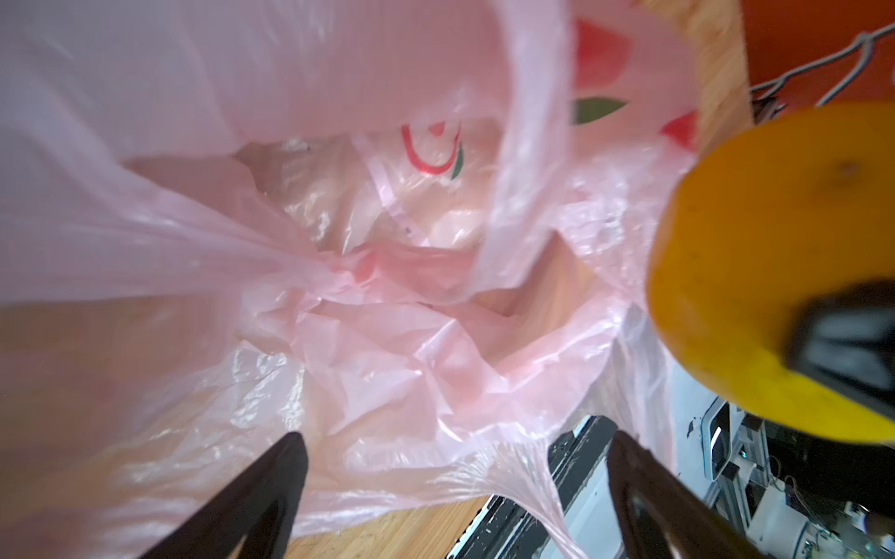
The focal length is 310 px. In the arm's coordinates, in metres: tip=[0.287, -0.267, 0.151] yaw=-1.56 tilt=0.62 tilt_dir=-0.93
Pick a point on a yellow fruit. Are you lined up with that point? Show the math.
Yellow fruit: at (778, 224)
Going straight down, the gripper lands at: (354, 332)
Gap right in the picture ≈ 0.051 m
Gap up in the picture ≈ 0.062 m
Picture right, in the arm's axes = (cos(yaw), sin(yaw)) = (cos(-1.56), sin(-1.56)) = (0.011, -1.000)
Picture up, in the arm's axes = (-sin(yaw), cos(yaw)) = (1.000, 0.011)
Move = gap right * picture right + gap up * picture up = 0.051 * (0.011, -1.000) + 0.062 * (1.000, 0.011) = (0.063, -0.050) m
Target = tip + move = (0.287, -0.267) + (0.063, -0.050) = (0.350, -0.317) m
Length of the move = sqrt(0.063^2 + (-0.050)^2) = 0.080 m
Lined up (within 0.02 m)? 0.080 >= 0.02, so no
